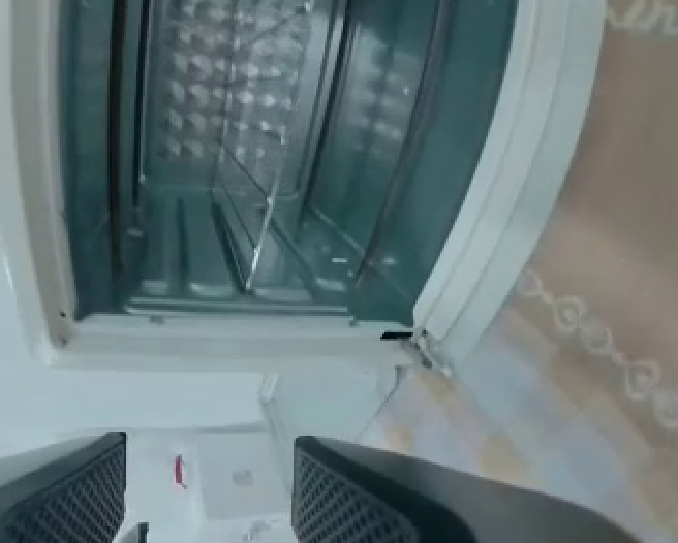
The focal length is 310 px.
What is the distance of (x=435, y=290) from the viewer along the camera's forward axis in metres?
0.210

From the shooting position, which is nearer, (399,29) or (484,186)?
(484,186)

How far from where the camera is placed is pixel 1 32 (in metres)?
0.045

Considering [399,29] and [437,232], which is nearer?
[437,232]

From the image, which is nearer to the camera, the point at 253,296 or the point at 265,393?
the point at 253,296

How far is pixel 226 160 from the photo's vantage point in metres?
0.333

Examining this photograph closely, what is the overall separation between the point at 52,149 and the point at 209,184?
0.269 meters

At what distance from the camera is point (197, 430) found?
32.74 inches

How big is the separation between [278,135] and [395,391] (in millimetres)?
292

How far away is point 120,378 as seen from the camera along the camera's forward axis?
61.1cm

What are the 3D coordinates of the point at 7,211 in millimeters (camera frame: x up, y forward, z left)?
(26, 71, 119)

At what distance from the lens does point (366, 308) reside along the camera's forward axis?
0.722 feet

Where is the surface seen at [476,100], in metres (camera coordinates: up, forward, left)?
(0.105, 0.195, -0.093)

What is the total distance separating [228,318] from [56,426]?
96.9 centimetres

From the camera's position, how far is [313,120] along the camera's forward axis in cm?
34.5

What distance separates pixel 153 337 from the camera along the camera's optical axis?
0.440 feet

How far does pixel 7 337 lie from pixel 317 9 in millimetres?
838

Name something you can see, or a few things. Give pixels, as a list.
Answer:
- wire rack (296, 54)
